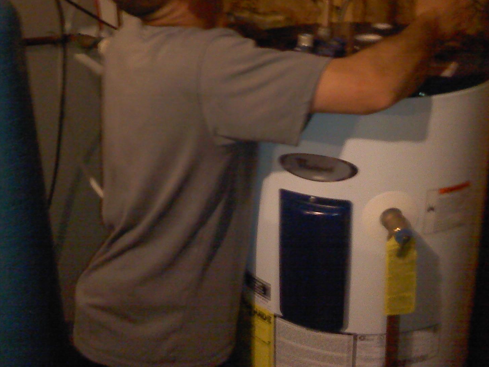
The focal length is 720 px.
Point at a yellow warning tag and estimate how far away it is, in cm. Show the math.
Position in the image: (400, 277)
Opposite edges: (399, 314), (401, 246)
Size in pixels = √((401 − 399)² + (314 − 246)²) = 68 px
True size ≈ 13.0 cm
Distance = focal length × true size ÷ size in pixels = 720 × 13.0 ÷ 68 = 137.6 cm
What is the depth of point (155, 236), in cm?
149.1
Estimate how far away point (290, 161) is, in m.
1.421
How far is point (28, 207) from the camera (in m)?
1.818
